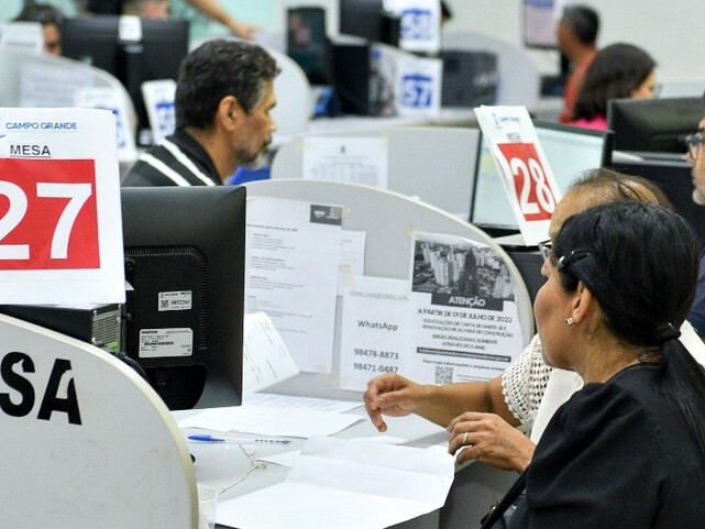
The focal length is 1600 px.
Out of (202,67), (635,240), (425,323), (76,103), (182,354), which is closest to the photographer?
(635,240)

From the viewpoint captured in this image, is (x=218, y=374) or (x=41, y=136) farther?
(x=218, y=374)

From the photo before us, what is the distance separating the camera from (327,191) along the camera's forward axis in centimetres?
278

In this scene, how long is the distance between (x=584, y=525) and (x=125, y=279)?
805 millimetres

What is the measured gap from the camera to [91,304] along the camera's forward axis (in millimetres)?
1932

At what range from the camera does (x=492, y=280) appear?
2672 mm

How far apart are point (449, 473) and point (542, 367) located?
0.27 m

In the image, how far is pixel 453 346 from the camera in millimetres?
2701

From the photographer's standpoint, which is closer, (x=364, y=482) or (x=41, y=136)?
(x=41, y=136)

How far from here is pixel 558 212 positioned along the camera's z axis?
2481mm

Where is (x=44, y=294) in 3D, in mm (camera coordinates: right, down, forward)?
(-361, 35, 1920)

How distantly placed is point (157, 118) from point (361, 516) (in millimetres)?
3815

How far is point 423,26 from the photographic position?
7.92m

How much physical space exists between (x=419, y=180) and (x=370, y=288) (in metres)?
1.50

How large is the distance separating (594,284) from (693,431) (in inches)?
8.0

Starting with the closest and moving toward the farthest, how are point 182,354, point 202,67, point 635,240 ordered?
point 635,240, point 182,354, point 202,67

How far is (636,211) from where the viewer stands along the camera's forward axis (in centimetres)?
179

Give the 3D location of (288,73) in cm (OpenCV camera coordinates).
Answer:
(-26, -80, 670)

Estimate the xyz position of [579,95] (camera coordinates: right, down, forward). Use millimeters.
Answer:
(756, -566, 5295)

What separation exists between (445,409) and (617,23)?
7926mm

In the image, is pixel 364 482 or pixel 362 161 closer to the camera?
pixel 364 482

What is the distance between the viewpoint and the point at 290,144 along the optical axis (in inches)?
160

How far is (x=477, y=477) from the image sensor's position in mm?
2578
